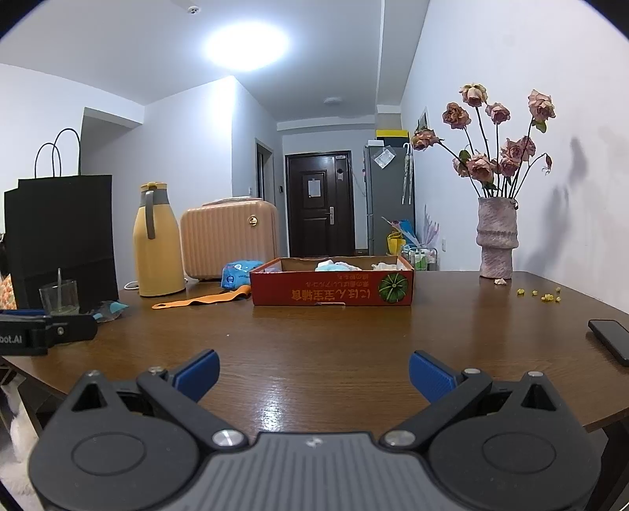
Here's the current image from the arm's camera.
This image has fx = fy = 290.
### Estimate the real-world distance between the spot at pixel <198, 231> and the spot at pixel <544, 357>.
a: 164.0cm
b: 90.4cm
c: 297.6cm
b

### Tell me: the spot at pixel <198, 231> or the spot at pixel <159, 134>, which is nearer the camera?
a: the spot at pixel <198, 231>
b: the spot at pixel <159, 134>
a

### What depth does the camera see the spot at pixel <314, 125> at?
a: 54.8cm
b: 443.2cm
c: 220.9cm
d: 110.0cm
b

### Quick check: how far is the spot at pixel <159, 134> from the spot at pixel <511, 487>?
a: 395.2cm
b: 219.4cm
a

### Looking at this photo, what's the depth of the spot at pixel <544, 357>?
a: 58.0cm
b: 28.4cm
b

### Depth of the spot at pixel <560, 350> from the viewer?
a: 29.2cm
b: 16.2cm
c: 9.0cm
a

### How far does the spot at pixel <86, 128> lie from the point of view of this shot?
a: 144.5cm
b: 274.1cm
b

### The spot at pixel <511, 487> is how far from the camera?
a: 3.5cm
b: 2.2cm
a

